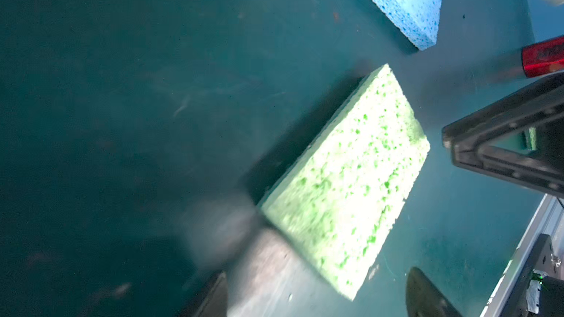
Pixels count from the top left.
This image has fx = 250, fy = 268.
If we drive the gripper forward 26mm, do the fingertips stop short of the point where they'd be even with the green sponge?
yep
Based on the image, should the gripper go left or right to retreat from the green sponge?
left
